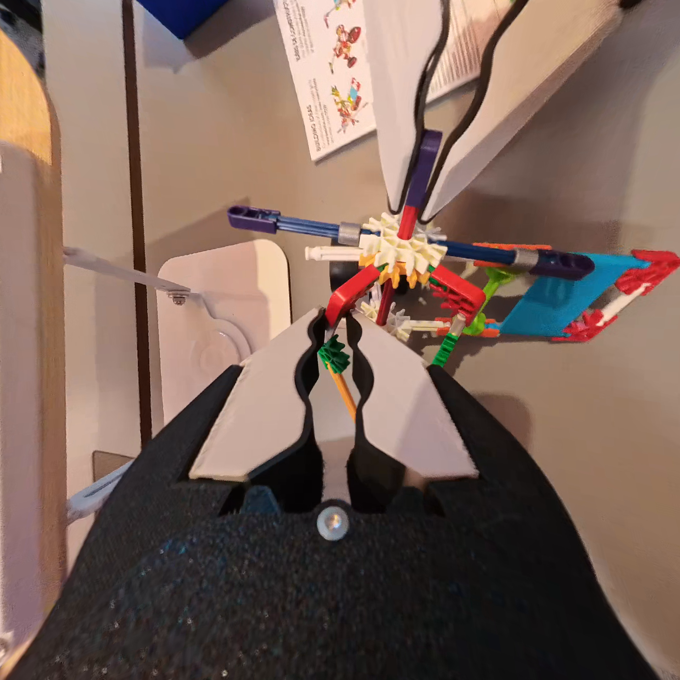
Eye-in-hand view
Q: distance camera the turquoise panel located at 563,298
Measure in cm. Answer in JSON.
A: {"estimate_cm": 14.9}
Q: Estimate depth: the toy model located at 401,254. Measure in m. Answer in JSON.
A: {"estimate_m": 0.120}
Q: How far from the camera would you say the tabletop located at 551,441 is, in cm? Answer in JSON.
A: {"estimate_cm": 19.2}
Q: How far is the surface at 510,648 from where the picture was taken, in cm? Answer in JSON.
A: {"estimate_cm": 3.8}
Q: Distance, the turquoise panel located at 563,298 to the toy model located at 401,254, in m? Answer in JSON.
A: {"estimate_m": 0.096}
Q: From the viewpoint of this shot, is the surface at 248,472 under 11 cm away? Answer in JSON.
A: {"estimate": true}
